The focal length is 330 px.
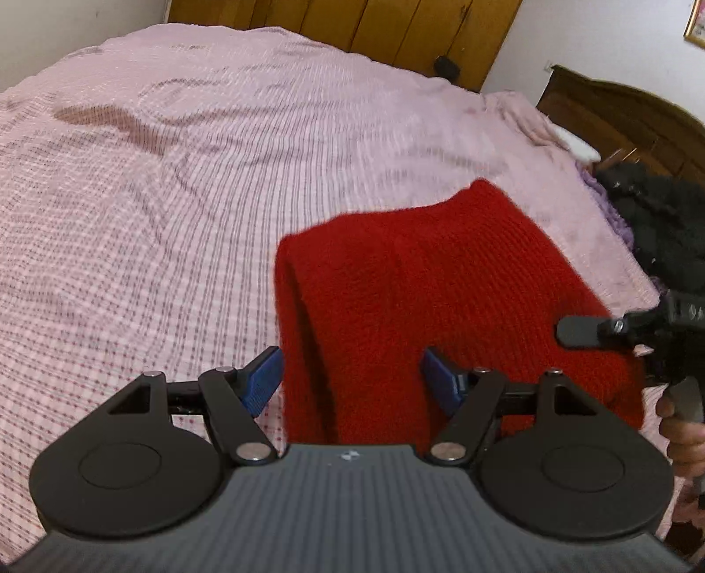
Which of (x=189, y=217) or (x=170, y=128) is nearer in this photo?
(x=189, y=217)

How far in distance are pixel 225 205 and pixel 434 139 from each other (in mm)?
423

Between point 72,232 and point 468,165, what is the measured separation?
57.3cm

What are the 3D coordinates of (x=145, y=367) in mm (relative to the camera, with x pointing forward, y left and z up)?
(153, 115, -51)

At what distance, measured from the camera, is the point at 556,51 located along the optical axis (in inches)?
59.15

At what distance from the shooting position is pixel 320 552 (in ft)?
0.12

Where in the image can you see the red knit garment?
(441, 300)

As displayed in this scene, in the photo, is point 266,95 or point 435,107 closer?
point 266,95

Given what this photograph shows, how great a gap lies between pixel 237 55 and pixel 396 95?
1.398 ft

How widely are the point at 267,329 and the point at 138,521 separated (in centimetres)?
17.4

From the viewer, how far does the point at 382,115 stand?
57.9 cm

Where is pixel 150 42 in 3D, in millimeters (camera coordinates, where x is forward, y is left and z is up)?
(639, 590, 684)

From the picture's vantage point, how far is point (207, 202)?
0.896ft

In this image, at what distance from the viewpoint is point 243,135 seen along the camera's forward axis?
0.37 m

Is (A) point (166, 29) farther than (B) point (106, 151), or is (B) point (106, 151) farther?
(A) point (166, 29)

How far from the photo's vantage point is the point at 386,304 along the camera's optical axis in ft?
0.57

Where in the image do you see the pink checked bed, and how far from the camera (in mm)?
[176, 199], 261 mm

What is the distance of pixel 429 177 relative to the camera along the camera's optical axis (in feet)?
1.47

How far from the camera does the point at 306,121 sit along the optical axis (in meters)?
0.45
